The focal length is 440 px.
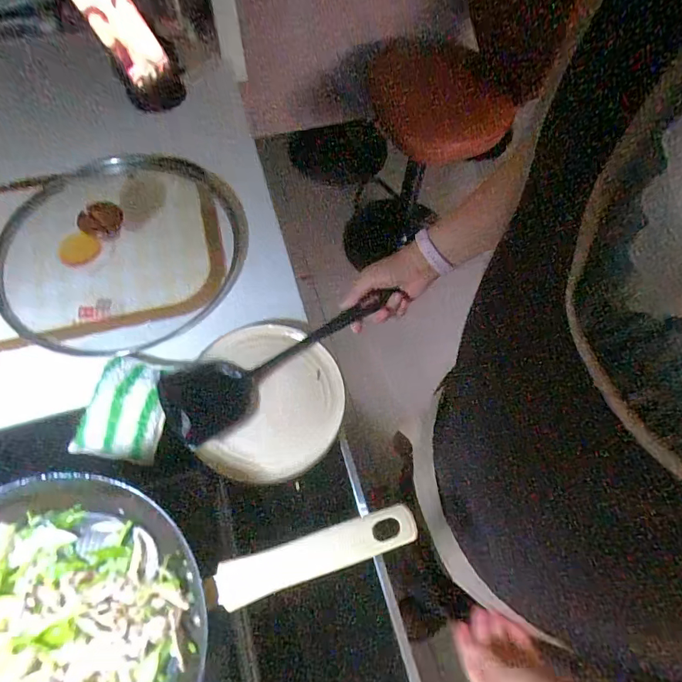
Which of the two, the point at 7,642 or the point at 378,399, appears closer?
the point at 7,642

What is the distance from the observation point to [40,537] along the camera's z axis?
0.40 m

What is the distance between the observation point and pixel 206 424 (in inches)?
20.20

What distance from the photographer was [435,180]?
46.4 cm

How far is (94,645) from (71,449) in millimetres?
211

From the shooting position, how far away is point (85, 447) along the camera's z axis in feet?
1.64

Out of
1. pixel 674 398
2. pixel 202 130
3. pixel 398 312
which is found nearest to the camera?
pixel 674 398

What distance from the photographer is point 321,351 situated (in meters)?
0.57

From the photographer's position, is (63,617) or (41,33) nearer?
(63,617)

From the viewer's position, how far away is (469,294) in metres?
0.56

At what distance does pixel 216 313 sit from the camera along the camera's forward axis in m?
0.61

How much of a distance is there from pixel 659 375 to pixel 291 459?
0.40m

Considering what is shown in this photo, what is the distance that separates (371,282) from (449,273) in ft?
0.33

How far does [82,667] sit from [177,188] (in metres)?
0.61

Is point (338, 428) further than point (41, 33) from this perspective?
No

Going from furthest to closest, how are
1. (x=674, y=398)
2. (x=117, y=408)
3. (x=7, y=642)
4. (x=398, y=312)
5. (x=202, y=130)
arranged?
(x=202, y=130) → (x=398, y=312) → (x=117, y=408) → (x=7, y=642) → (x=674, y=398)

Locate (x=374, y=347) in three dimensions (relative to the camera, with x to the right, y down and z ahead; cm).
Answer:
(4.4, 0.8, 58.1)

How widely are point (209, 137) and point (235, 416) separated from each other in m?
0.54

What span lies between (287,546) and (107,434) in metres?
0.26

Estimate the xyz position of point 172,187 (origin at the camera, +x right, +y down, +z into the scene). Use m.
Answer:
(-0.264, -0.241, 0.693)

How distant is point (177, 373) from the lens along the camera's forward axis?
0.54m

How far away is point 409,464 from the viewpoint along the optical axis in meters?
0.60

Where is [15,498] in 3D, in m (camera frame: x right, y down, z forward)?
(-0.292, 0.141, 0.396)
